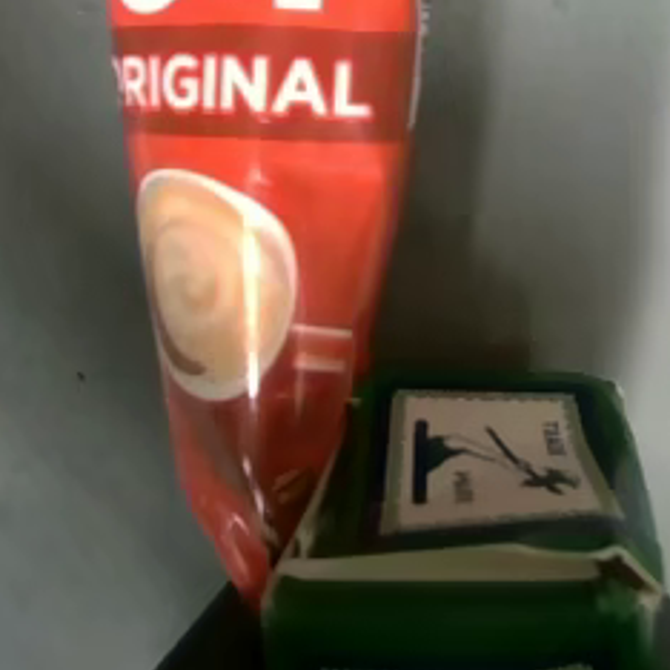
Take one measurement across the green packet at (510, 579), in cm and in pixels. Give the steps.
Real size ≈ 2.8 cm
Edge pixels: (273, 579), (659, 579)
Apparent size = 659 − 273 = 386 px
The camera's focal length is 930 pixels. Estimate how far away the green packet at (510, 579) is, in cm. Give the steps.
Distance = focal length × real size / apparent size = 930 × 2.8 / 386 = 6.7 cm
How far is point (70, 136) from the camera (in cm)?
8.1
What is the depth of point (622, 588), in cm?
6.7
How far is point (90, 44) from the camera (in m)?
0.079
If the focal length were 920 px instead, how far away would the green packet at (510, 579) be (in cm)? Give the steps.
Distance = focal length × real size / apparent size = 920 × 2.8 / 386 = 6.7 cm
